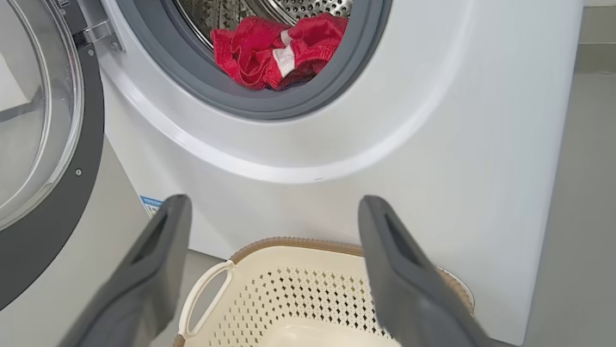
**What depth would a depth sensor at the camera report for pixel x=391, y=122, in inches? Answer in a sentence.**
The z-distance from the camera to pixel x=391, y=122 is 16.4 inches.

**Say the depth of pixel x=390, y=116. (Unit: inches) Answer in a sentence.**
In this image, the depth of pixel x=390, y=116 is roughly 16.3 inches.

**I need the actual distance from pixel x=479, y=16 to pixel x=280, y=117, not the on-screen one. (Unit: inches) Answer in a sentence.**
The direct distance between pixel x=479, y=16 and pixel x=280, y=117 works out to 9.0 inches.

